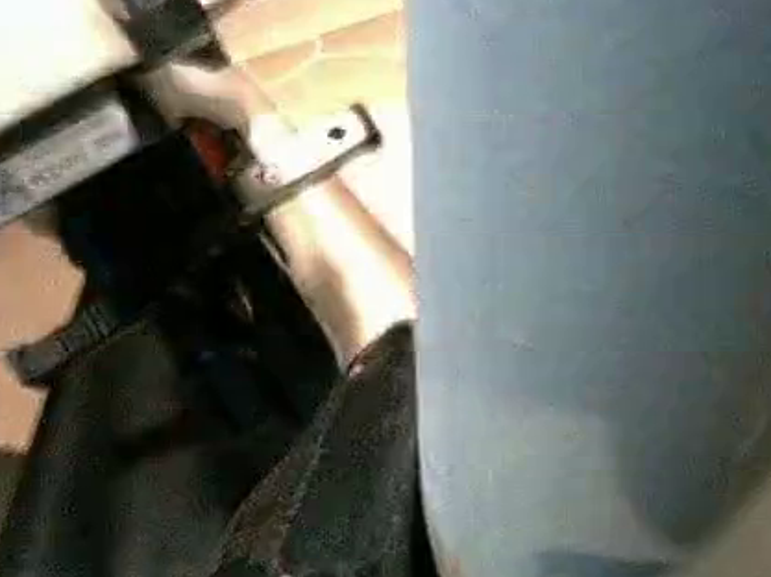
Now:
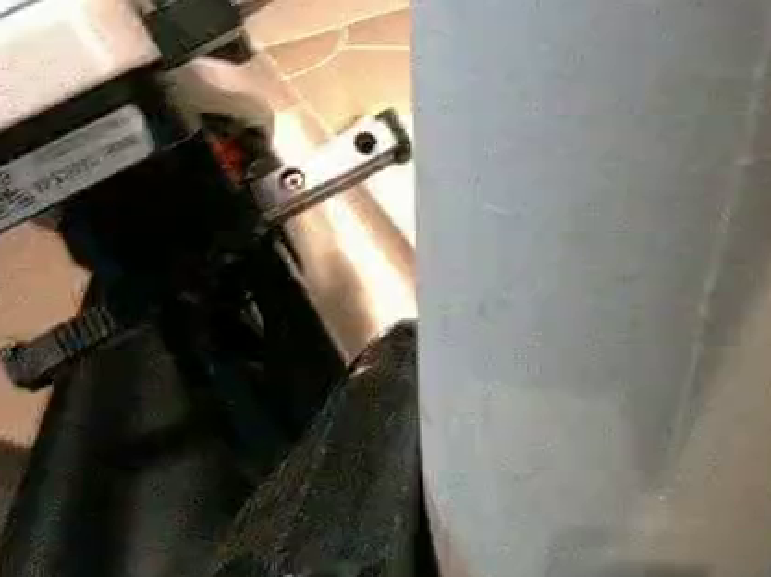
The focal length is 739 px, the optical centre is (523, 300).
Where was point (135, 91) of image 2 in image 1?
[117, 92]
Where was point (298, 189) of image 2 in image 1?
[277, 183]
